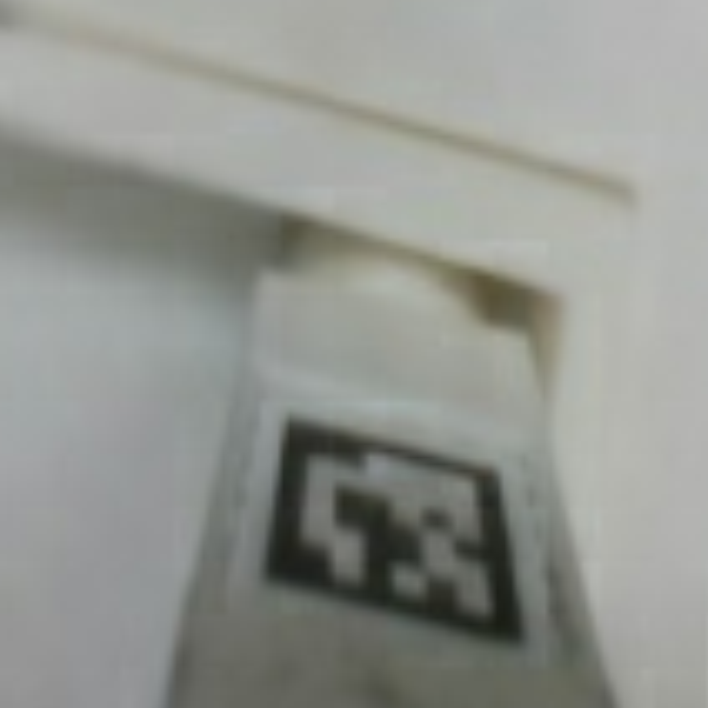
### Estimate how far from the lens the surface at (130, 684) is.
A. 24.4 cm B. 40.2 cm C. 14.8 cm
C

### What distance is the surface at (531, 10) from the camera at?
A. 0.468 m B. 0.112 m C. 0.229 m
B

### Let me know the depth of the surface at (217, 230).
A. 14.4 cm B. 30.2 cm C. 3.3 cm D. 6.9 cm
A

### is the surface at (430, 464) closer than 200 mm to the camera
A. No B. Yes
B

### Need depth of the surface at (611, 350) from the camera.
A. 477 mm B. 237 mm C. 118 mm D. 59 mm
C

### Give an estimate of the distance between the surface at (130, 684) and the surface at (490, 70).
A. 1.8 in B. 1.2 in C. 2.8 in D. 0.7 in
C

